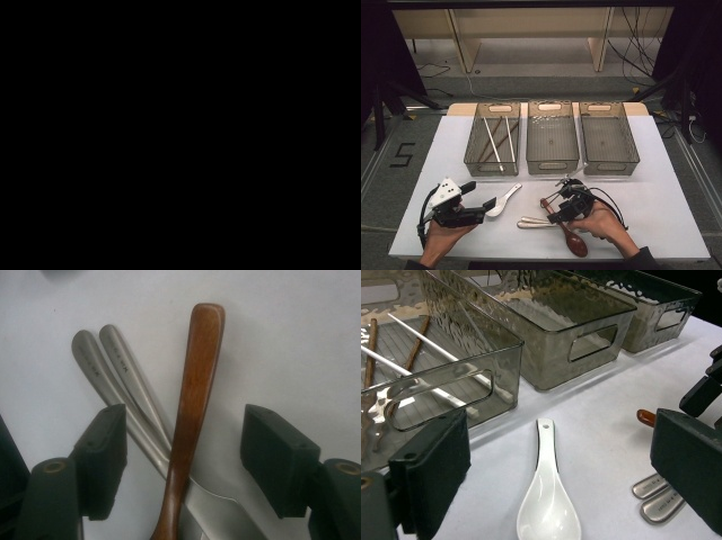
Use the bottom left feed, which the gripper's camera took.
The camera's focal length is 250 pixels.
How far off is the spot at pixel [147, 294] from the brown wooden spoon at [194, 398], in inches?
In the real scene, the brown wooden spoon at [194, 398] and the spot at pixel [147, 294] are separated by 3.3 inches, point to point.
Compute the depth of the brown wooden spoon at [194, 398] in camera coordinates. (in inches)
The brown wooden spoon at [194, 398] has a depth from the camera of 4.5 inches.
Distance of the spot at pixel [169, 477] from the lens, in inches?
The spot at pixel [169, 477] is at a depth of 4.5 inches.
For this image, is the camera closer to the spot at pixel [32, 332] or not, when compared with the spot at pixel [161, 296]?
Nope.
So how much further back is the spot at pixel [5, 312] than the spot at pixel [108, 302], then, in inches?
Along the viewing axis, the spot at pixel [5, 312] lies beyond the spot at pixel [108, 302] by 1.0 inches.
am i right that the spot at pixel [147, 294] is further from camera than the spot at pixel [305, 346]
Yep.
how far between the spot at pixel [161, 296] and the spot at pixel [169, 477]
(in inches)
The direct distance between the spot at pixel [161, 296] and the spot at pixel [169, 477] works out to 4.3 inches.
